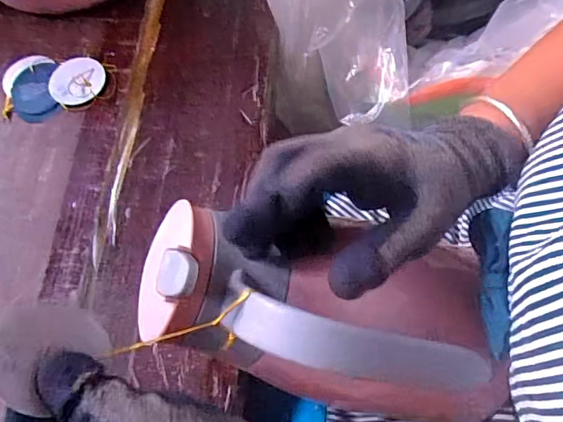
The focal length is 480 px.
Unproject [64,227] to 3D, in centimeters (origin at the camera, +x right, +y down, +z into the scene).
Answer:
(-18.2, 1.4, 40.1)

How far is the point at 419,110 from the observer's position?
0.482 meters

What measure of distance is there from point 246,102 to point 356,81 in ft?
0.413

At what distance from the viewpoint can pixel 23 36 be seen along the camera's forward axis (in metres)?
0.482

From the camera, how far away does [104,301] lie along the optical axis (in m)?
0.380

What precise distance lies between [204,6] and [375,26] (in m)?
0.173

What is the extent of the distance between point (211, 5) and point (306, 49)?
0.103 meters

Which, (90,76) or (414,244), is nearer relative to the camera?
(414,244)

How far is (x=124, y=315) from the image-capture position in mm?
373

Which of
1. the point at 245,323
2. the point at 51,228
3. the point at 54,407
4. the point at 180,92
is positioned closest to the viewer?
the point at 54,407

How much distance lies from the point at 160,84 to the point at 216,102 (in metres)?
0.063

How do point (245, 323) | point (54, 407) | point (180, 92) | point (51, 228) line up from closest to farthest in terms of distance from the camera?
1. point (54, 407)
2. point (245, 323)
3. point (51, 228)
4. point (180, 92)

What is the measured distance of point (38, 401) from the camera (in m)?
0.200

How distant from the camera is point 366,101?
1.604 feet

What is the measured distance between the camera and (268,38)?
0.464 meters

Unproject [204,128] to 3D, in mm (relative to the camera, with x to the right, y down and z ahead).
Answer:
(-69, -75, 434)

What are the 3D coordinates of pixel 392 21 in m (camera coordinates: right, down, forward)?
(0.113, -0.193, 0.487)

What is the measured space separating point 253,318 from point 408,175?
108 mm

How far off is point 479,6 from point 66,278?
0.675 metres

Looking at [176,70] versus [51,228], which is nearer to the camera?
[51,228]

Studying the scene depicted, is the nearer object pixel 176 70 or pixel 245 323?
pixel 245 323

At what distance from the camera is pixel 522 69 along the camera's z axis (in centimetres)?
33.2

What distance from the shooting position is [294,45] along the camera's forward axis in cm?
47.2
